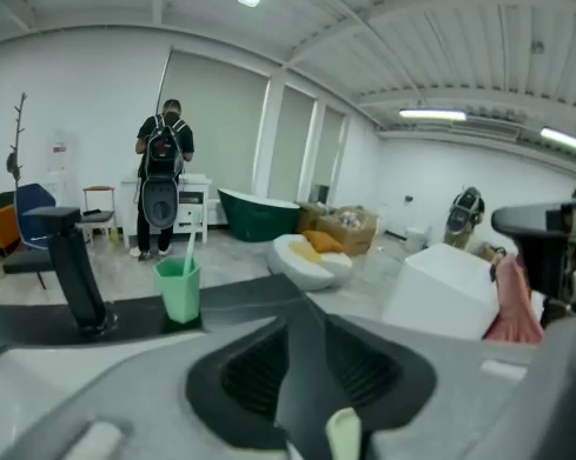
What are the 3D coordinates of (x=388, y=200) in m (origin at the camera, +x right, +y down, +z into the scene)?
(2.576, -0.764, 4.139)

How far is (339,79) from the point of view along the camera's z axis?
2522 millimetres

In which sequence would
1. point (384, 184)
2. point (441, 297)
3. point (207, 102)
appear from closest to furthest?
point (441, 297)
point (207, 102)
point (384, 184)

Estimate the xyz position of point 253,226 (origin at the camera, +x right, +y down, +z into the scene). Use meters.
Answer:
(-0.460, -0.048, 2.377)

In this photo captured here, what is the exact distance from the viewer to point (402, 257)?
277.0 cm

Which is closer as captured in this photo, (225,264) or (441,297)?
(441,297)

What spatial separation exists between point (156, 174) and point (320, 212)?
217.7 cm

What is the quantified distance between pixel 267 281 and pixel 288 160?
118.46 inches

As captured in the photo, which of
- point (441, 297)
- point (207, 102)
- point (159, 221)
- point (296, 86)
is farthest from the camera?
point (296, 86)

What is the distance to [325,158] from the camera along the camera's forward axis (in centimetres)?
350.2

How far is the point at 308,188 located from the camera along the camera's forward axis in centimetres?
337.9

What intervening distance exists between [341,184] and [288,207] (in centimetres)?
183.0

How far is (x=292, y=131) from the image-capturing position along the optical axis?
2.914m

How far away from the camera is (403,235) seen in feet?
12.699

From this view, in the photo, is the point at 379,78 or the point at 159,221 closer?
the point at 159,221

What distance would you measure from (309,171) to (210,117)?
1.935 metres

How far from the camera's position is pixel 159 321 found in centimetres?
23.6

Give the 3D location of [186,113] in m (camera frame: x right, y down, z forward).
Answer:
(-1.414, -1.589, 2.018)

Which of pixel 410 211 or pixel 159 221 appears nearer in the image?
pixel 159 221

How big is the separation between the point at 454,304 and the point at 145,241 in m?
2.652

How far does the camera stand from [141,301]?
26.0 cm

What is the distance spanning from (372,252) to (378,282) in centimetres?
101.3

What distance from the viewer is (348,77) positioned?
2.376m
